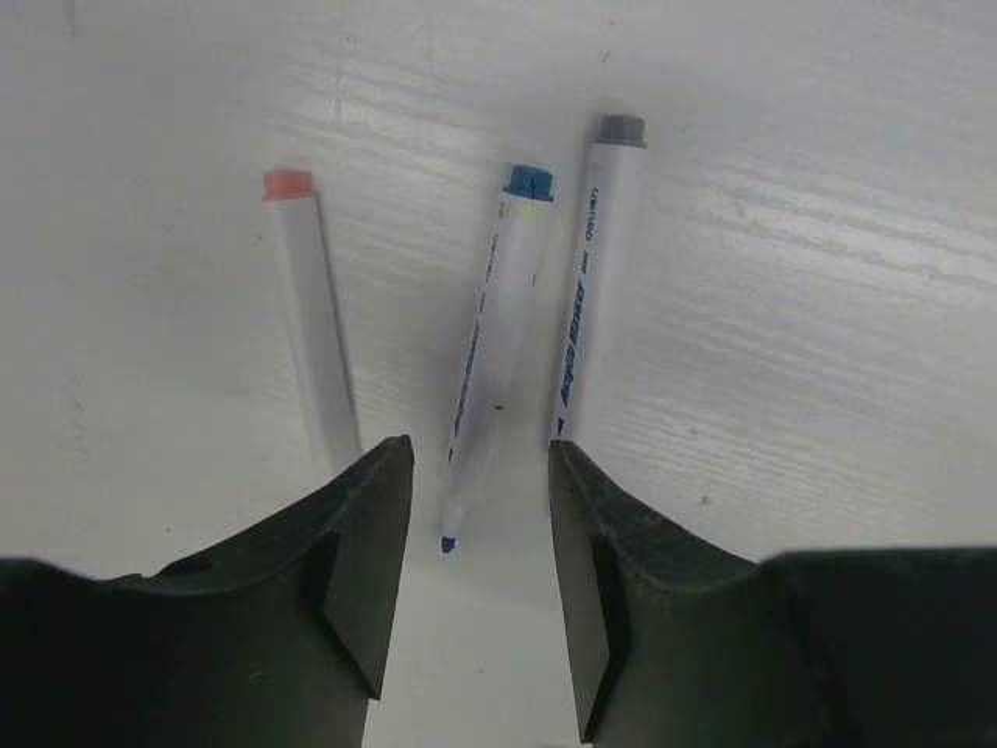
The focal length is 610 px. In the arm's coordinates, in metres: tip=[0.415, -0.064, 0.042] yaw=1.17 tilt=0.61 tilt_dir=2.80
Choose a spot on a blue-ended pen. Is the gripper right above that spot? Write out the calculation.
Blue-ended pen: pixel (496, 343)
Going straight down, the gripper lands at: (485, 418)
Offset right in the image ~ 0.004 m
Offset up in the image ~ 0.022 m
Image right, in the arm's axes = (cos(yaw), sin(yaw)) = (cos(1.17), sin(1.17)) = (0.390, 0.921)
Image up, in the arm's axes = (-sin(yaw), cos(yaw)) = (-0.921, 0.390)
Move = offset right * image right + offset up * image up = 0.004 * (0.390, 0.921) + 0.022 * (-0.921, 0.390) = (-0.019, 0.012) m
Goal = tip + move = (0.415, -0.064) + (-0.019, 0.012) = (0.396, -0.052) m
Length of the move = sqrt((-0.019)**2 + 0.012**2) = 0.022 m
Lined up (within 0.02 m)? 0.022 >= 0.02, so no
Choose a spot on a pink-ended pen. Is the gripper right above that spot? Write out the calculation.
Pink-ended pen: pixel (306, 312)
Going straight down, the gripper lands at: (485, 418)
Offset right in the image ~ -0.046 m
Offset up in the image ~ 0.032 m
Image right, in the arm's axes = (cos(yaw), sin(yaw)) = (cos(1.17), sin(1.17)) = (0.390, 0.921)
Image up, in the arm's axes = (-sin(yaw), cos(yaw)) = (-0.921, 0.390)
Move = offset right * image right + offset up * image up = -0.046 * (0.390, 0.921) + 0.032 * (-0.921, 0.390) = (-0.047, -0.030) m
Goal = tip + move = (0.415, -0.064) + (-0.047, -0.030) = (0.368, -0.094) m
Length of the move = sqrt((-0.047)**2 + (-0.030)**2) = 0.056 m
Lined up (within 0.02 m)? 0.056 >= 0.02, so no
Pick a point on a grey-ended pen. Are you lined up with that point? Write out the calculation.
Grey-ended pen: pixel (592, 298)
Going straight down, the gripper lands at: (485, 418)
Offset right in the image ~ 0.029 m
Offset up in the image ~ 0.035 m
Image right, in the arm's axes = (cos(yaw), sin(yaw)) = (cos(1.17), sin(1.17)) = (0.390, 0.921)
Image up, in the arm's axes = (-sin(yaw), cos(yaw)) = (-0.921, 0.390)
Move = offset right * image right + offset up * image up = 0.029 * (0.390, 0.921) + 0.035 * (-0.921, 0.390) = (-0.021, 0.040) m
Goal = tip + move = (0.415, -0.064) + (-0.021, 0.040) = (0.394, -0.024) m
Length of the move = sqrt((-0.021)**2 + 0.040**2) = 0.045 m
Lined up (within 0.02 m)? 0.045 >= 0.02, so no
